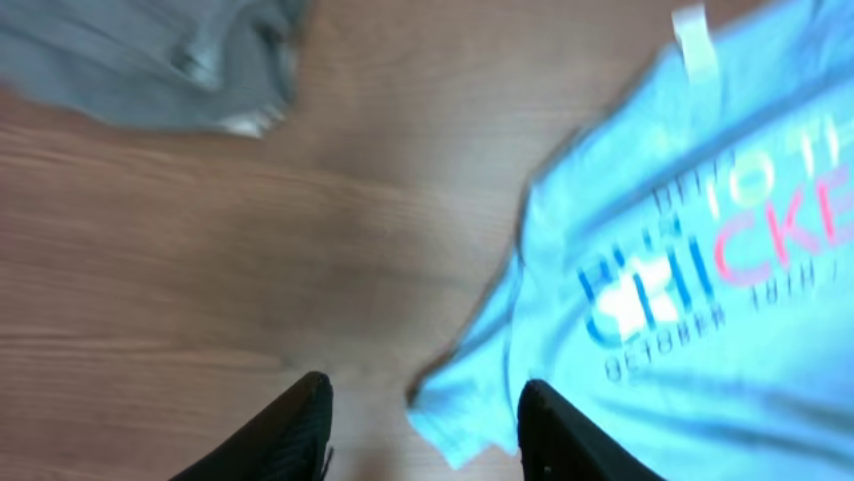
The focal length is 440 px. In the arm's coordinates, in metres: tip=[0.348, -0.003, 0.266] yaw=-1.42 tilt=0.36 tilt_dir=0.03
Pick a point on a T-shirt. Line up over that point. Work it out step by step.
T-shirt: pixel (669, 305)
Where the gripper would land: (412, 248)
Gap right in the image ≈ 0.227 m
Gap up in the image ≈ -0.049 m
Image right, in the arm's axes = (cos(yaw), sin(yaw)) = (cos(-1.42), sin(-1.42)) = (0.150, -0.989)
Image up, in the arm's axes = (-sin(yaw), cos(yaw)) = (0.989, 0.150)
Move = gap right * image right + gap up * image up = 0.227 * (0.150, -0.989) + (-0.049) * (0.989, 0.150) = (-0.014, -0.232) m
Goal = tip + move = (0.348, -0.003) + (-0.014, -0.232) = (0.334, -0.235) m
Distance to move = sqrt((-0.014)^2 + (-0.232)^2) = 0.232 m
Lined up before moving (within 0.02 m)? 0.232 >= 0.02, so no
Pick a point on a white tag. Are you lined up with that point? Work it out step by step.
White tag: pixel (683, 27)
Where the gripper would land: (412, 248)
Gap right in the image ≈ 0.221 m
Gap up in the image ≈ 0.185 m
Image right, in the arm's axes = (cos(yaw), sin(yaw)) = (cos(-1.42), sin(-1.42)) = (0.150, -0.989)
Image up, in the arm's axes = (-sin(yaw), cos(yaw)) = (0.989, 0.150)
Move = gap right * image right + gap up * image up = 0.221 * (0.150, -0.989) + 0.185 * (0.989, 0.150) = (0.216, -0.191) m
Goal = tip + move = (0.348, -0.003) + (0.216, -0.191) = (0.564, -0.194) m
Distance to move = sqrt(0.216^2 + (-0.191)^2) = 0.288 m
Lined up (within 0.02 m)? 0.288 >= 0.02, so no
